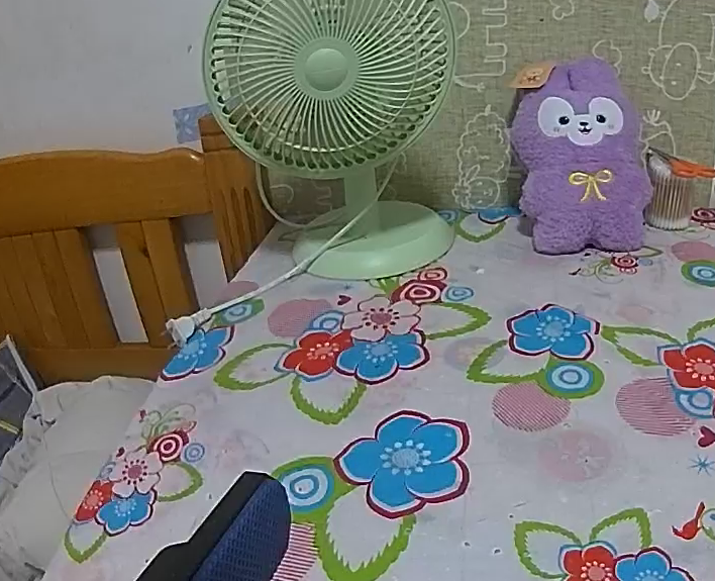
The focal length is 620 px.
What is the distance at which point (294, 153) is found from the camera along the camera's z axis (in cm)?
53.7

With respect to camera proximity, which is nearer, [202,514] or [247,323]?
[202,514]

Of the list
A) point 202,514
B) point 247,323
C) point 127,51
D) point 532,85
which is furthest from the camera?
point 127,51

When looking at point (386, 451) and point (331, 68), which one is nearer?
point (386, 451)

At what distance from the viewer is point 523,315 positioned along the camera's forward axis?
20.30 inches

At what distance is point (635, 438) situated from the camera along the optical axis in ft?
1.185

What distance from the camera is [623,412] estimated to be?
0.385 m

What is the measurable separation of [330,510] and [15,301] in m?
0.792

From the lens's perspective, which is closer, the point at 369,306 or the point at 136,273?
the point at 369,306

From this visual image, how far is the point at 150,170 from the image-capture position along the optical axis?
2.527ft

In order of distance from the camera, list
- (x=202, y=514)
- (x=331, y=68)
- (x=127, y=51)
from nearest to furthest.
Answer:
(x=202, y=514) → (x=331, y=68) → (x=127, y=51)

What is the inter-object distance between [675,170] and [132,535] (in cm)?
59.6

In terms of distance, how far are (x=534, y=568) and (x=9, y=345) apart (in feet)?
3.064

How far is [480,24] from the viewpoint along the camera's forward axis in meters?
0.660

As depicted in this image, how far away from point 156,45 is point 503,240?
0.508 m

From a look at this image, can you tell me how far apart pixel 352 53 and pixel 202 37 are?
331mm

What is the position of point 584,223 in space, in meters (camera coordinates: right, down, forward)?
(0.226, -0.068, 0.593)

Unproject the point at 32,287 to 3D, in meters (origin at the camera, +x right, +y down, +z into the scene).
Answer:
(-0.526, -0.007, 0.895)

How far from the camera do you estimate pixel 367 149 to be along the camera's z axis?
1.781 feet

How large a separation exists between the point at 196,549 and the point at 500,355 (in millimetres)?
402

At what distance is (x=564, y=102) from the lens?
24.11 inches

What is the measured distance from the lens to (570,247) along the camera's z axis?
606 millimetres

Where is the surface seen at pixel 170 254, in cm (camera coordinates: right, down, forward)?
(-26.0, -4.9, 82.7)
